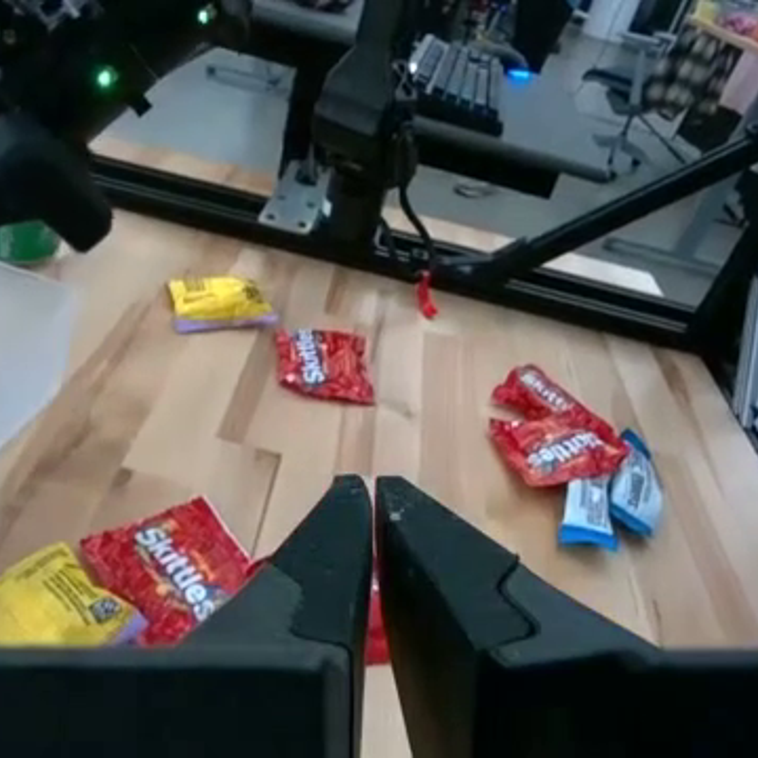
Q: farther from the fingertips — the blue-white candy packet near [634, 487] or the red packet near [171, 561]?
A: The blue-white candy packet
Q: Can you confirm whether the yellow candy packet near [217, 302] is to the right of the gripper? True or false?
A: False
Q: Does sliding the yellow candy packet near [217, 302] across to the red packet near [171, 561] bring it closer to the camera or take it farther from the camera?
A: Closer
